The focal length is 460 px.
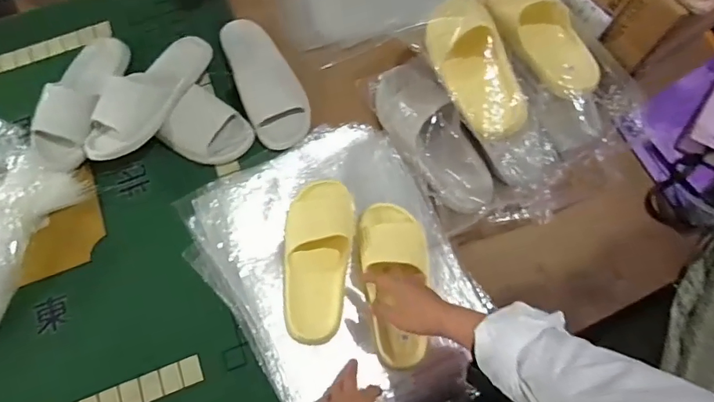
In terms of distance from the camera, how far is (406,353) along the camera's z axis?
65.0 centimetres

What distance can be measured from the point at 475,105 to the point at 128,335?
629 millimetres

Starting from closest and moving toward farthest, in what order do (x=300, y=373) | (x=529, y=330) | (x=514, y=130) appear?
1. (x=529, y=330)
2. (x=514, y=130)
3. (x=300, y=373)

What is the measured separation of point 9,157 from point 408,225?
0.632 meters

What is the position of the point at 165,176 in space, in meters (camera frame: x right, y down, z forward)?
(-0.323, -0.042, 0.770)

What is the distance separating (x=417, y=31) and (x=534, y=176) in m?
0.355

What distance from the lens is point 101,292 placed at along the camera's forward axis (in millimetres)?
724

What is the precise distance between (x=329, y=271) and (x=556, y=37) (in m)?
0.486

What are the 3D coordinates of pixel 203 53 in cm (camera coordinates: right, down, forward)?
(-26.3, -25.2, 78.0)

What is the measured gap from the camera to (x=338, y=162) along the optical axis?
76.7 cm

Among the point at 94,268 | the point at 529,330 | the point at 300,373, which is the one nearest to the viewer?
the point at 529,330

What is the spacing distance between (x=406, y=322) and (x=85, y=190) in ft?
1.863

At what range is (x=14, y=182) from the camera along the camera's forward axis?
0.707 m

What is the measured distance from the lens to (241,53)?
2.524 ft

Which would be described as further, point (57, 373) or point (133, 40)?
point (133, 40)

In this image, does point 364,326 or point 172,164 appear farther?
point 172,164

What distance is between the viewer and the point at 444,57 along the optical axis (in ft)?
2.229

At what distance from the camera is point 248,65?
0.775 meters

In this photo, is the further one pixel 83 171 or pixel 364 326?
pixel 83 171

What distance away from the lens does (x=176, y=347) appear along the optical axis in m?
0.702

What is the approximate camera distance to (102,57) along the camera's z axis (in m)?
0.798

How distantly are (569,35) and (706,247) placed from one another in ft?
1.276

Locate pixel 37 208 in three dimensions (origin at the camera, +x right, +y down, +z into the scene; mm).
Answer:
(-501, 11, 715)
